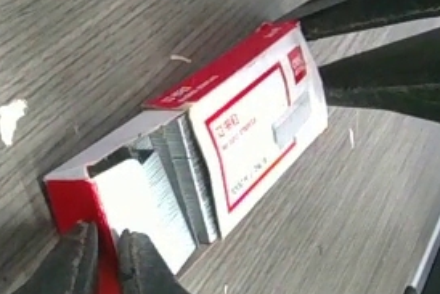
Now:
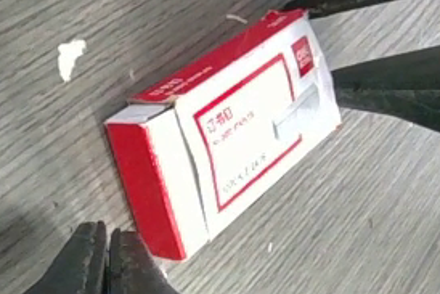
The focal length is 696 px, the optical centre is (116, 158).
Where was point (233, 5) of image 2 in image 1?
[176, 45]
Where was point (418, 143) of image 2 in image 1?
[360, 163]
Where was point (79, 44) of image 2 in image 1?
[19, 104]
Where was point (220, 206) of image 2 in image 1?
moved
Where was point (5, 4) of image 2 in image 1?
out of view
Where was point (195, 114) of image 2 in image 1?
moved
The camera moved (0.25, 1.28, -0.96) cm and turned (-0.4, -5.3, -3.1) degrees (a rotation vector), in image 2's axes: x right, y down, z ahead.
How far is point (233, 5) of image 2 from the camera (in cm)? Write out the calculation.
In image 1: (176, 45)
Lens distortion: small
Without the rotation = (176, 45) rotated by (0.4, 5.3, 3.1) degrees = (248, 44)
Shift in y = 44 - 5 = 39 px
Pixels from centre = 44 - 158 = -114 px
Depth = (focal length * move down - pixels from centre * move ahead) / shift = (696 * 1.28 - (-114) * (-0.96)) / 39 = (890.88 - 109.44) / 39 = 781.44 / 39 = 20.0 cm
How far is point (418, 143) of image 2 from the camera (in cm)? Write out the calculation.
In image 1: (360, 163)
Lens distortion: small
Without the rotation = (360, 163) rotated by (0.4, 5.3, 3.1) degrees = (434, 174)
Shift in y = 174 - 143 = 31 px
Pixels from centre = 174 - 158 = 16 px
Depth = (focal length * move down - pixels from centre * move ahead) / shift = (696 * 1.28 - 16 * (-0.96)) / 31 = (890.88 - (-15.36)) / 31 = 906.24 / 31 = 29.2 cm
